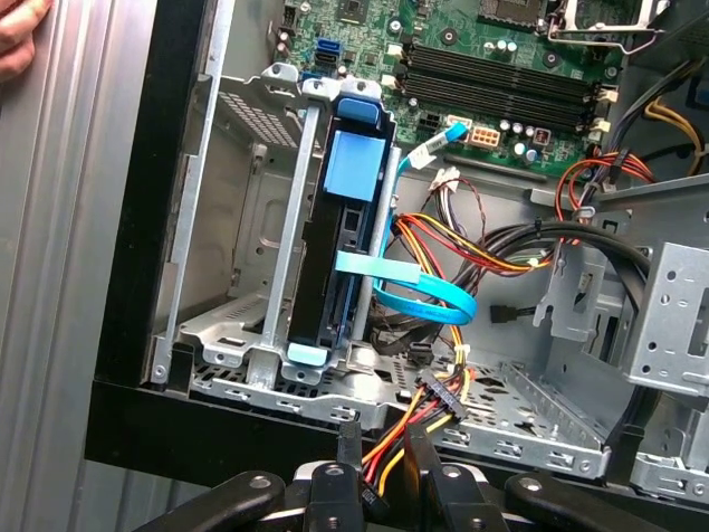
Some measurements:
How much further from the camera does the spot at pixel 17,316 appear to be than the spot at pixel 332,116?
0.168 meters

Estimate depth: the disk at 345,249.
0.191 meters

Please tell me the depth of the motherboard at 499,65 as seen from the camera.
0.311 meters

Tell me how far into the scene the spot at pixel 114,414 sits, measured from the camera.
0.177 meters

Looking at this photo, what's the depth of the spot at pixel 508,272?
0.302 meters

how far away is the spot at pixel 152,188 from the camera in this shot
0.171 meters

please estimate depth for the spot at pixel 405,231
0.285 meters

